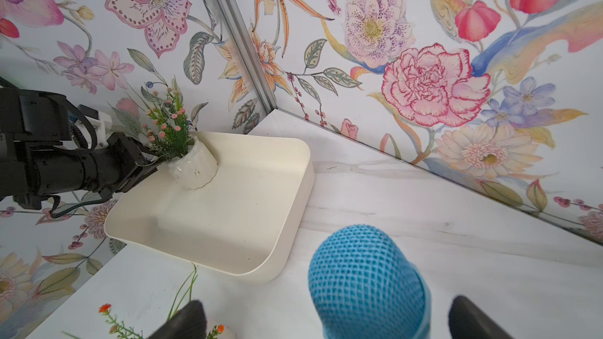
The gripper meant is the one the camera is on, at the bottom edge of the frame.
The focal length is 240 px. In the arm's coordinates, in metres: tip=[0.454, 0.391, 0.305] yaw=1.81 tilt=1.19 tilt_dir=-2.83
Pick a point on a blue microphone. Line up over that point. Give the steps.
Blue microphone: at (367, 291)
Where the gripper would land: (324, 318)
Gap right in the image ≈ 0.018 m
Gap up in the image ≈ 0.005 m
Image right, in the arm's axes = (cos(yaw), sin(yaw)) = (cos(1.81), sin(1.81)) = (-0.237, 0.972)
Image up, in the arm's axes = (-sin(yaw), cos(yaw)) = (-0.972, -0.237)
Move = gap right * image right + gap up * image up = 0.018 * (-0.237, 0.972) + 0.005 * (-0.972, -0.237) = (-0.009, 0.016) m
Target = tip + move = (0.454, 0.391) + (-0.009, 0.016) = (0.445, 0.407) m
Distance to move = sqrt((-0.009)^2 + 0.016^2) = 0.018 m
Lined up to begin with (within 0.02 m)? 0.018 < 0.02, so yes
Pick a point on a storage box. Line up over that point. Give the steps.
Storage box: at (228, 216)
Where the gripper would land: (324, 318)
Gap right in the image ≈ -0.254 m
Gap up in the image ≈ 0.249 m
Image right, in the arm's axes = (cos(yaw), sin(yaw)) = (cos(1.81), sin(1.81)) = (-0.237, 0.972)
Image up, in the arm's axes = (-sin(yaw), cos(yaw)) = (-0.972, -0.237)
Move = gap right * image right + gap up * image up = -0.254 * (-0.237, 0.972) + 0.249 * (-0.972, -0.237) = (-0.182, -0.306) m
Target = tip + move = (0.454, 0.391) + (-0.182, -0.306) = (0.272, 0.085) m
Distance to move = sqrt((-0.182)^2 + (-0.306)^2) = 0.356 m
Lined up to begin with (within 0.02 m)? 0.356 >= 0.02, so no
